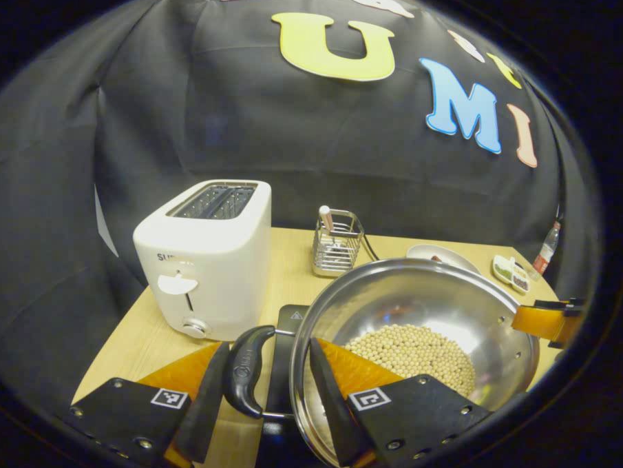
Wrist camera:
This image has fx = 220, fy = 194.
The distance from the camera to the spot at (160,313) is 26.9 cm.
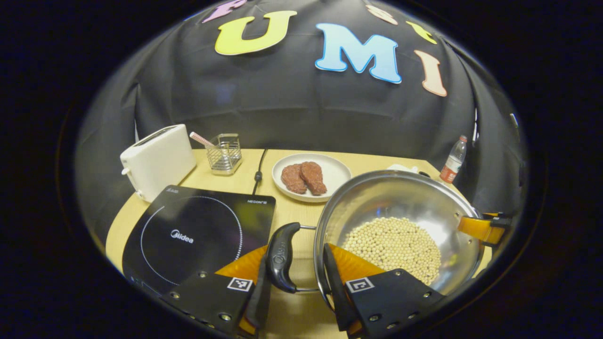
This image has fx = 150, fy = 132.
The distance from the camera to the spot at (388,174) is 21.4 cm.
